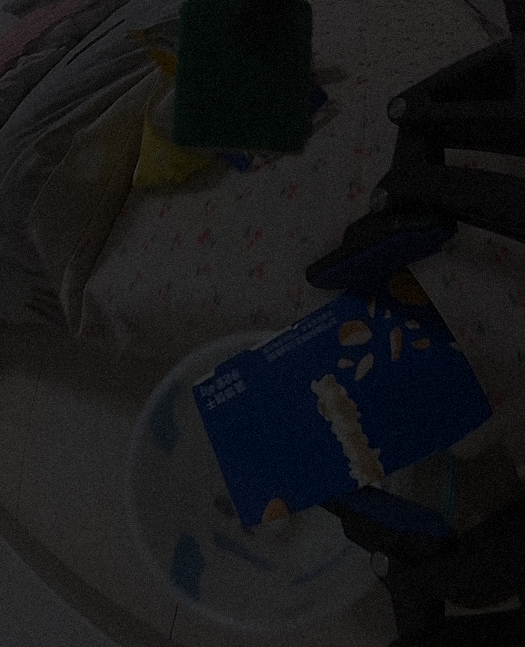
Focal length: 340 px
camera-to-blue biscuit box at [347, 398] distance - 97 mm
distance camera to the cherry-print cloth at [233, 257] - 221 mm
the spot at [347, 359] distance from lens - 101 mm
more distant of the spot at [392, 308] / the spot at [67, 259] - the spot at [67, 259]
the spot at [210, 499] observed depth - 273 mm
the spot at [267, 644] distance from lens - 354 mm
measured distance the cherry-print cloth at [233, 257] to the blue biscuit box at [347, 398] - 147 mm
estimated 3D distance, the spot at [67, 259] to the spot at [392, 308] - 267 mm
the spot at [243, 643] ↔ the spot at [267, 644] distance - 45 mm
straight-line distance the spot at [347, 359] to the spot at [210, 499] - 236 mm
